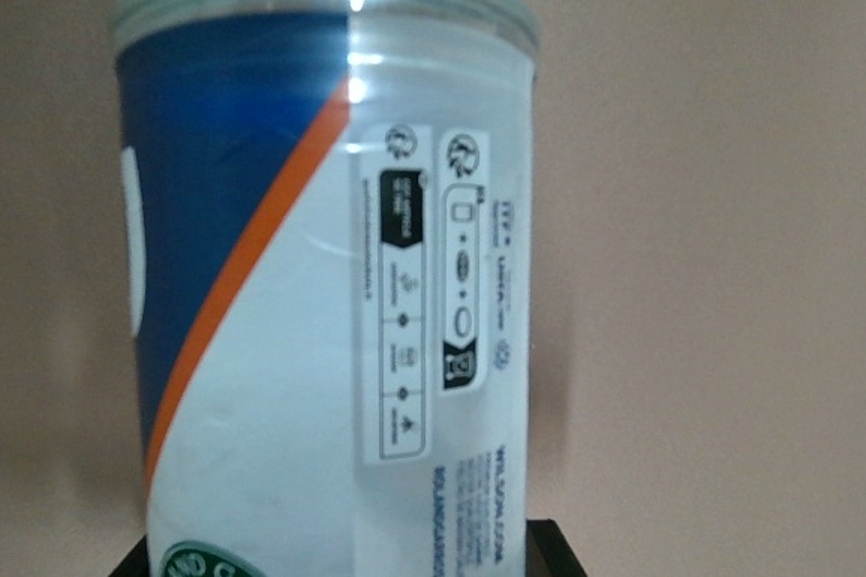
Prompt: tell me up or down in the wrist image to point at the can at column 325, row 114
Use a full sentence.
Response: To line up on the can, the camera view shows the gripper should go up.

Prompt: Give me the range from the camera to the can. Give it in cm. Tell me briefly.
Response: The can lies at roughly 8.5 cm from the camera.

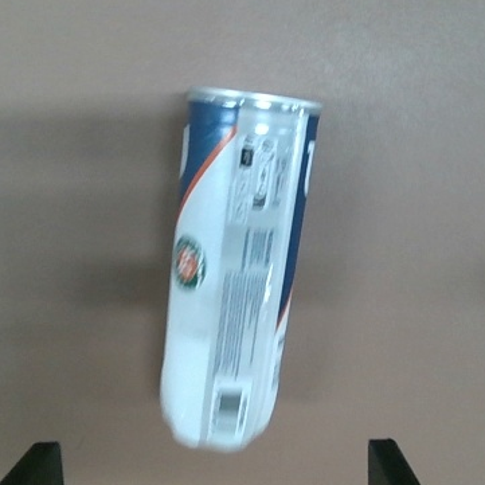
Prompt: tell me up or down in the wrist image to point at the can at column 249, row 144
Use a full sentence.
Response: To line up on the can, the camera view shows the gripper should go up.

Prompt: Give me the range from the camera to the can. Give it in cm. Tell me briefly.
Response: The can lies at roughly 26.7 cm from the camera.

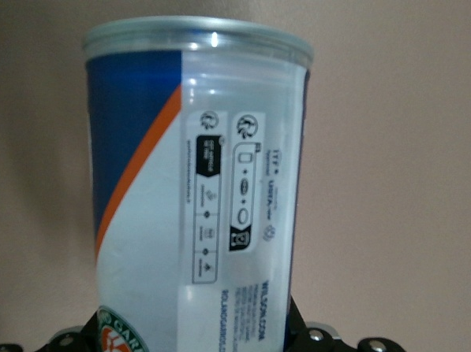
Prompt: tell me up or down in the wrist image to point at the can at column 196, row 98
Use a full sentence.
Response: To line up on the can, the camera view shows the gripper should go up.

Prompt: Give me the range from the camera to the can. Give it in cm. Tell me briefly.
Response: The can lies at roughly 8.7 cm from the camera.

